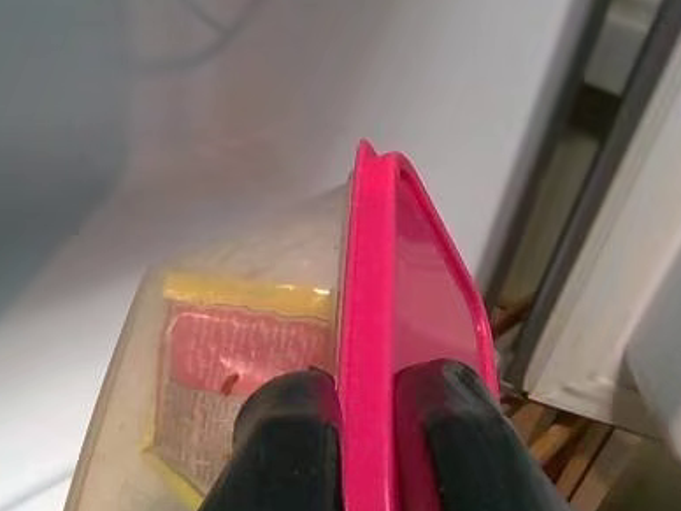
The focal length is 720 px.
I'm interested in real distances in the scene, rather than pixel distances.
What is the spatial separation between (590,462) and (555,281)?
0.752 ft

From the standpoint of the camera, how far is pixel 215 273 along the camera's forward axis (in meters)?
0.13

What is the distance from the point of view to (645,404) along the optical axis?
301mm

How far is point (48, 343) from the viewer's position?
29.9 centimetres

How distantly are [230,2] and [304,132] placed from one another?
0.07 metres

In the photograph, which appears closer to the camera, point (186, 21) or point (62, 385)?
point (62, 385)

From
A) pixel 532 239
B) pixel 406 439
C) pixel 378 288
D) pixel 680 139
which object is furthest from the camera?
pixel 532 239

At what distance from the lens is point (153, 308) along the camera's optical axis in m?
0.14

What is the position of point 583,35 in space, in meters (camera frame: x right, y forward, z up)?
(0.091, 0.277, 0.082)

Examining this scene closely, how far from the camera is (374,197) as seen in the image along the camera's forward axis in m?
0.13

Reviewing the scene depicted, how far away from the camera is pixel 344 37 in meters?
0.33

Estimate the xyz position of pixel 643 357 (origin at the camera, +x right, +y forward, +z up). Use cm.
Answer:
(12.4, 29.2, -4.2)

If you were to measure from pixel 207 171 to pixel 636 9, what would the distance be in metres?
0.24

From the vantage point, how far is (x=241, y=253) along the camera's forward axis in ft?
0.46

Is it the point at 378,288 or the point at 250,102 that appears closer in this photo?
the point at 378,288

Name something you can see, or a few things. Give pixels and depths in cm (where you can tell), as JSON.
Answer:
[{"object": "bright pink lid", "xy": [406, 357]}, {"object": "clear plastic container", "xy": [206, 425]}, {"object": "pink-lidded container", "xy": [244, 341], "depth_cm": 12.5}]

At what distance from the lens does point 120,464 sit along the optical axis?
127 millimetres
